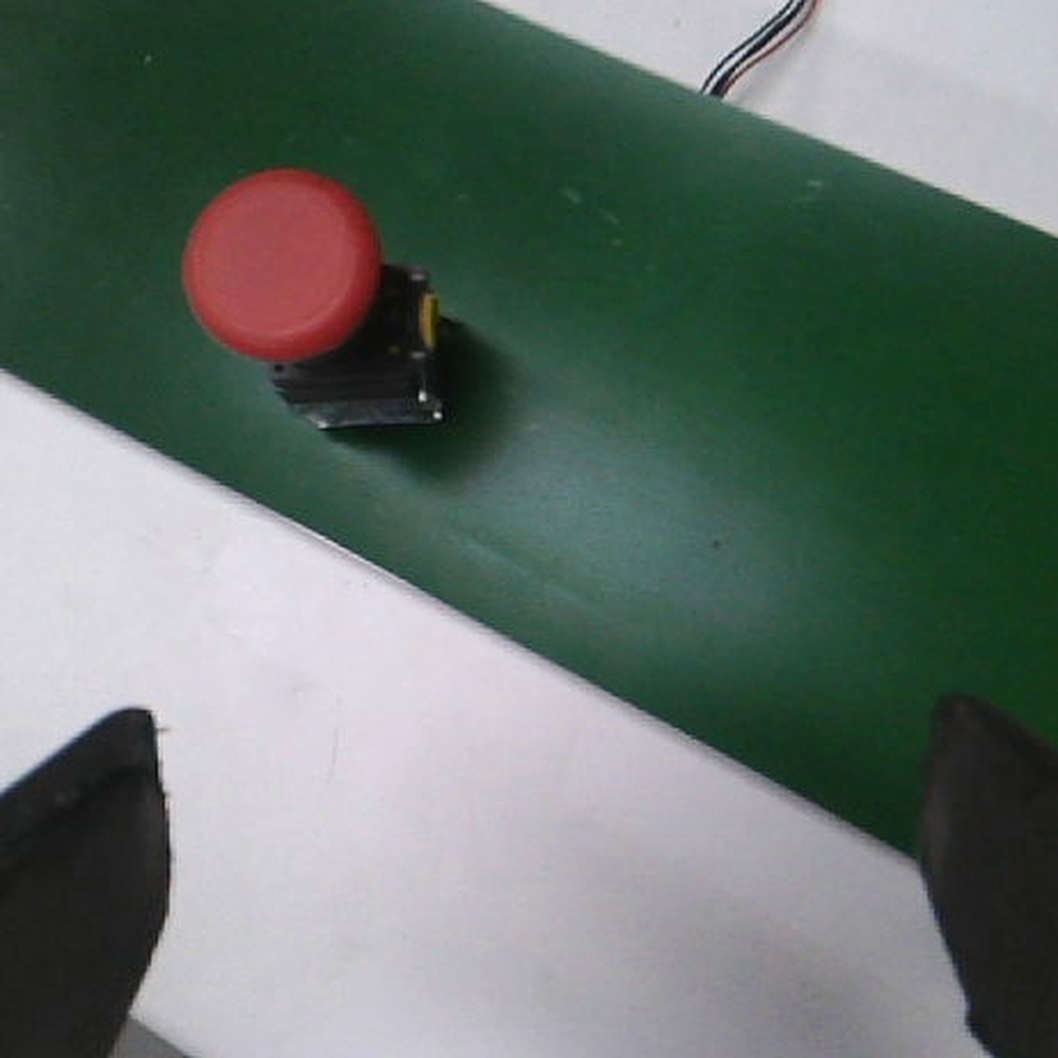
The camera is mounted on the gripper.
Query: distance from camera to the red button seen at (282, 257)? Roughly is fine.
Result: Depth: 21 centimeters.
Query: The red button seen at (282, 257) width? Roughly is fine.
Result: roughly 4 centimeters
